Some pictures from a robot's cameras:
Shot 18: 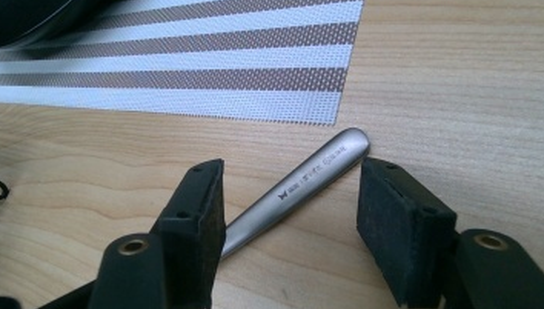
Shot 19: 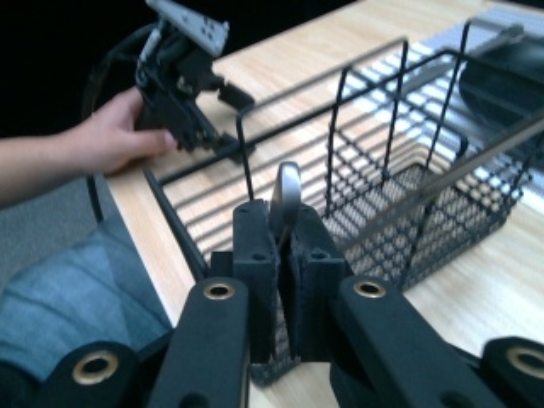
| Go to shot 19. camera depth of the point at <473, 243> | 0.287 m. |
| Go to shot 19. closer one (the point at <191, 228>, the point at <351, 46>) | The point at <191, 228>. |
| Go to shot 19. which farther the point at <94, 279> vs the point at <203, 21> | The point at <94, 279>. |
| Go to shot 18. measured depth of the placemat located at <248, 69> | 0.159 m. |
